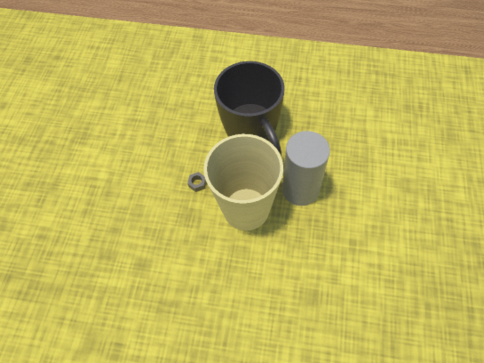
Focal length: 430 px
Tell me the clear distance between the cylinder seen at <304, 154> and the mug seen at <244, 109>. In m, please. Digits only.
0.01

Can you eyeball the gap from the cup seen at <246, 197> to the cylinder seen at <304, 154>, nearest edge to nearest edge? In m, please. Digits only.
0.01

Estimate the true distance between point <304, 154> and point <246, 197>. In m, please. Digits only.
0.10

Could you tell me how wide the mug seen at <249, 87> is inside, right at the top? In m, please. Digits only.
0.07

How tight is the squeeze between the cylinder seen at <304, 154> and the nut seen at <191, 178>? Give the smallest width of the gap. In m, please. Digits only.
0.09

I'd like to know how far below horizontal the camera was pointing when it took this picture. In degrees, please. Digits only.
62

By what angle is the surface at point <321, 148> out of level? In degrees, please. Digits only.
0

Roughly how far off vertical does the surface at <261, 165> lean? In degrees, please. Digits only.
7

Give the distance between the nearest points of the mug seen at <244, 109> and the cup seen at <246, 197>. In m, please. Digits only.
0.02

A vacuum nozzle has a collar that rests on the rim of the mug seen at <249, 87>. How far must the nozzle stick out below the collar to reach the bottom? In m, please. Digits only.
0.07

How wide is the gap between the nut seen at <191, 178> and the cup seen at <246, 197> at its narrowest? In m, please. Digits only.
0.03

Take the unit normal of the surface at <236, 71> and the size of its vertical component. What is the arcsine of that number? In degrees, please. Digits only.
2

